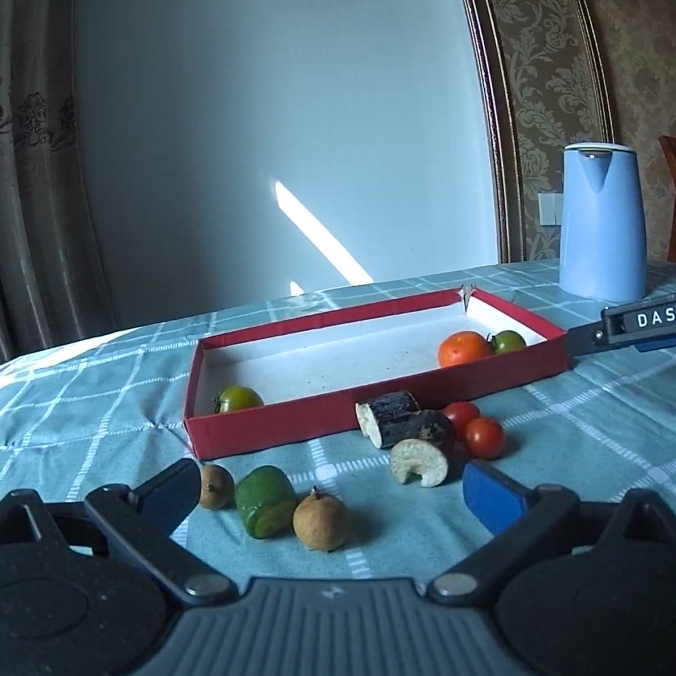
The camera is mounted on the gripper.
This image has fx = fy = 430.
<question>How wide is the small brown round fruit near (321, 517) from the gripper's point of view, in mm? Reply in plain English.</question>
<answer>The span of the small brown round fruit near (321, 517) from edge to edge is 28 mm.</answer>
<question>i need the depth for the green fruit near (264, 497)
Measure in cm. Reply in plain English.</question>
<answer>The range from the camera to the green fruit near (264, 497) is 20.2 cm.</answer>
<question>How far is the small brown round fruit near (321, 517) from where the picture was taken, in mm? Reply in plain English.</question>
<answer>Along the camera's viewing axis, the small brown round fruit near (321, 517) is 191 mm out.</answer>
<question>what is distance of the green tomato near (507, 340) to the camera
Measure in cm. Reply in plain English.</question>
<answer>Along the camera's viewing axis, the green tomato near (507, 340) is 33.7 cm out.</answer>
